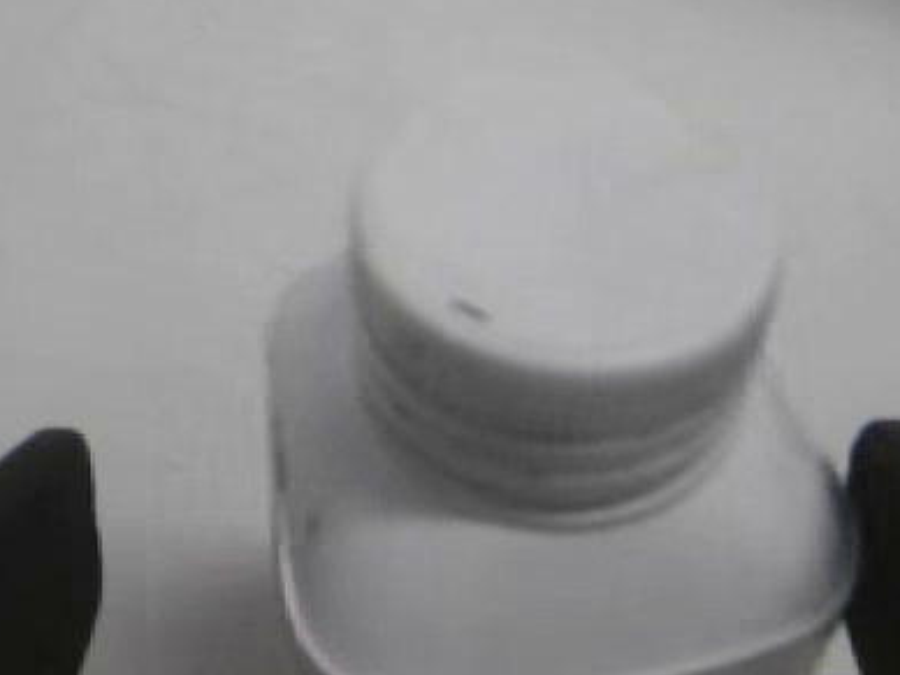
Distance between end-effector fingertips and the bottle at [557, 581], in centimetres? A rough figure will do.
2
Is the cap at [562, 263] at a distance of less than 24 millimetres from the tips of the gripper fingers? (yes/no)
no
